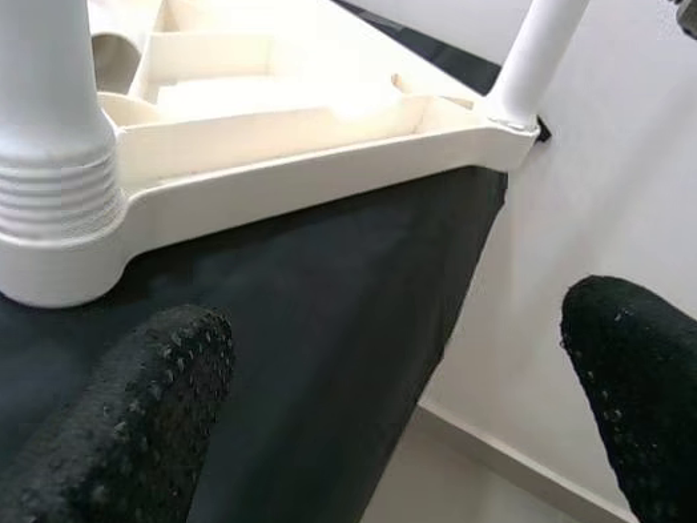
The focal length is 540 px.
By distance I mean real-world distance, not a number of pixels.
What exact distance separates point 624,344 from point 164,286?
0.182 metres

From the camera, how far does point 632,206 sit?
657 mm

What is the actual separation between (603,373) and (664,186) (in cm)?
65.0

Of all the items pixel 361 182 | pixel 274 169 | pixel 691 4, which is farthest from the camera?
pixel 361 182

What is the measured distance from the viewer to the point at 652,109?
0.598 metres

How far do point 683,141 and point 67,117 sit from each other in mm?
639

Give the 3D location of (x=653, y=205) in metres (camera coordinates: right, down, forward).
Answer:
(0.371, -0.068, 0.646)

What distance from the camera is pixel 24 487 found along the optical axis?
0.055m

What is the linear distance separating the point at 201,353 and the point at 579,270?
71.8 cm

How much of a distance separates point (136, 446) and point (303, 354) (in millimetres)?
157

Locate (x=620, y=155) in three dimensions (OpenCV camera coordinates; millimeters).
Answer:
(323, -126, 635)

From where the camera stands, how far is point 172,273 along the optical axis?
228 mm

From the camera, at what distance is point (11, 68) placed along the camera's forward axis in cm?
15.8

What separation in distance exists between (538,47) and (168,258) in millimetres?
316

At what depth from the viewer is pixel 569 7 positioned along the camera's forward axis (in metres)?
0.386

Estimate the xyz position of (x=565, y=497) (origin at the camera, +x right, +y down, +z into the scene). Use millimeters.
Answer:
(368, 398, 894)

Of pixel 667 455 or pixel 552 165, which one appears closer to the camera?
pixel 667 455

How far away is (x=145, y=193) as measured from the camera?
0.208 metres

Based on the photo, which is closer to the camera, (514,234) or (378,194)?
(378,194)

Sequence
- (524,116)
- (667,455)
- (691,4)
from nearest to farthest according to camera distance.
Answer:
(667,455) → (691,4) → (524,116)

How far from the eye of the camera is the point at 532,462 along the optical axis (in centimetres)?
89.3

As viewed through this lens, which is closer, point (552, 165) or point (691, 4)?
point (691, 4)

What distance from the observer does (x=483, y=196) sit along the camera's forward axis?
15.35 inches
